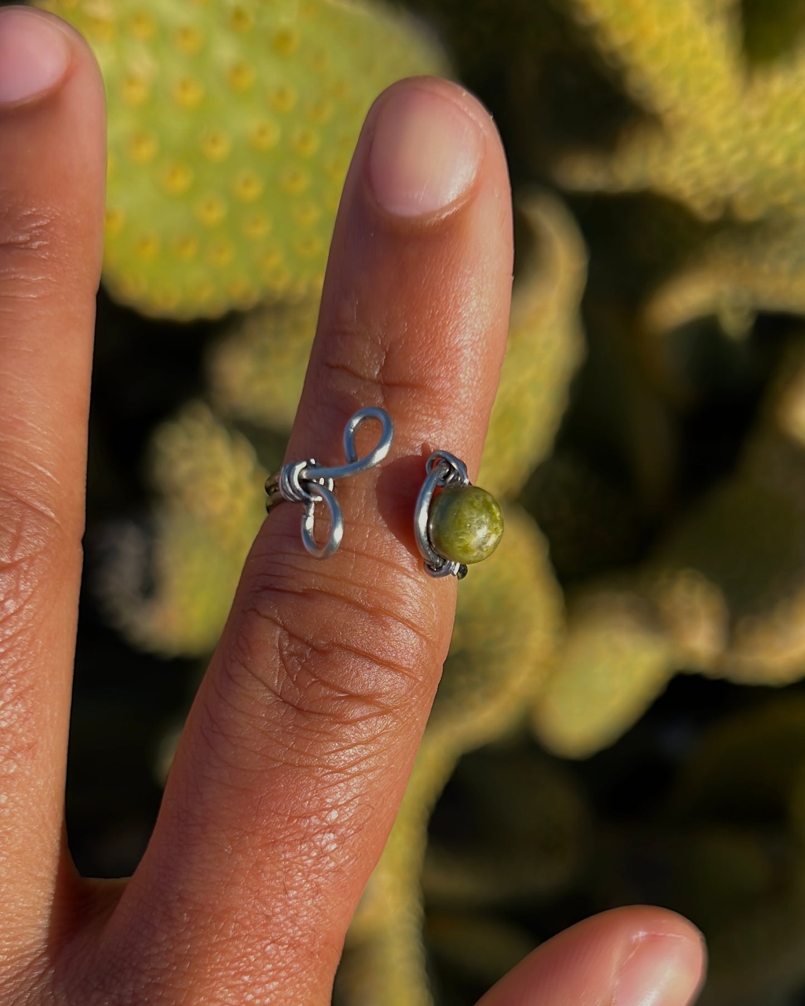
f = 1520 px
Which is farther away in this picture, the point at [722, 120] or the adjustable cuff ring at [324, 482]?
The point at [722, 120].
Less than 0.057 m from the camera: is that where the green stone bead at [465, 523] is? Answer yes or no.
No.
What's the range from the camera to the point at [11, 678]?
Approx. 14 cm.
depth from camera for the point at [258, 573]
Approx. 14 cm.
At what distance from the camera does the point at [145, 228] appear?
Approx. 16 cm.
